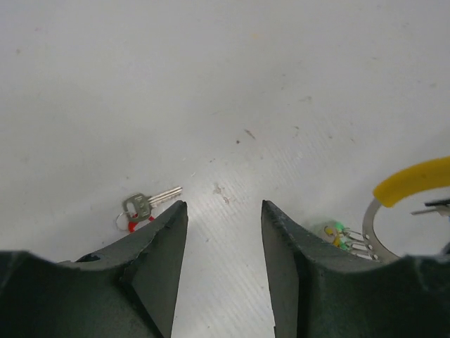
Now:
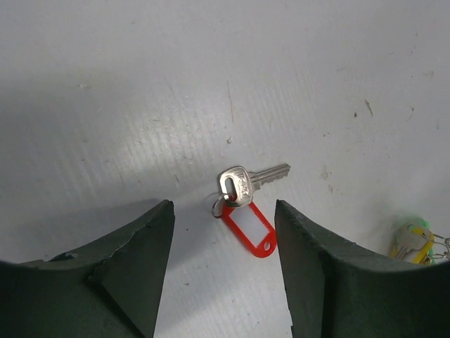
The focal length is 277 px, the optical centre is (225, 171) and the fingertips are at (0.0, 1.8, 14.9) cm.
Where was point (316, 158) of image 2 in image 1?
[206, 178]
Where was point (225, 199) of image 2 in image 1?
[129, 218]
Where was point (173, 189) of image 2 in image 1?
[89, 215]
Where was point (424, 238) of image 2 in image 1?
[333, 236]
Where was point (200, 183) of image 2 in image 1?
[109, 209]
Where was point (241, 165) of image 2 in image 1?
[140, 192]
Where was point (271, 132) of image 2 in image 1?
[162, 165]
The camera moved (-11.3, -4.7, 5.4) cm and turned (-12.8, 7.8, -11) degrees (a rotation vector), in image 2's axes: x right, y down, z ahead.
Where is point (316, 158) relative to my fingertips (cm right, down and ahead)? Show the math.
Same point in image 1: (206, 178)
Lens distortion: small
Corrected for the turn = (206, 178) rotated by (12.8, -7.8, 11) degrees = (172, 108)
Shift in x = 172 − 316 = -144 px
Pixels from centre = 172 − 225 = -53 px
Depth = (focal length × move right − pixels from centre × move ahead) / shift = (277 × (-11.3) − (-53) × 5.4) / (-144) = (-3130.1 − (-286.2)) / (-144) = -2843.9 / (-144) = 19.7 cm
Right of the camera = (x − centre x) × depth / focal length = (316 − 225) × 19.7 / 277 = 6.5 cm
Down from the camera = (y − centre y) × depth / focal length = (158 − 171) × 19.7 / 277 = -0.9 cm
Offset = (right, down, depth) − fingertips = (6.5, -0.9, 19.7) − (0.0, 1.8, 14.9) = (6.5, -2.7, 4.8) cm
Between the fingers? no
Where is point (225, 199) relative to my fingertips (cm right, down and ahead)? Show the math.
Same point in image 1: (129, 218)
Lens distortion: small
Corrected for the turn = (129, 218) rotated by (12.8, -7.8, 11) degrees = (83, 133)
Shift in x = 83 − 225 = -142 px
Pixels from centre = 83 − 225 = -142 px
Depth = (focal length × move right − pixels from centre × move ahead) / shift = (277 × (-11.3) − (-142) × 5.4) / (-142) = (-3130.1 − (-766.8)) / (-142) = -2363.3 / (-142) = 16.6 cm
Right of the camera = (x − centre x) × depth / focal length = (225 − 225) × 16.6 / 277 = 0.0 cm
Down from the camera = (y − centre y) × depth / focal length = (199 − 171) × 16.6 / 277 = 1.7 cm
Offset = (right, down, depth) − fingertips = (0.0, 1.7, 16.6) − (0.0, 1.8, 14.9) = (0.0, -0.1, 1.7) cm
Between the fingers? maybe
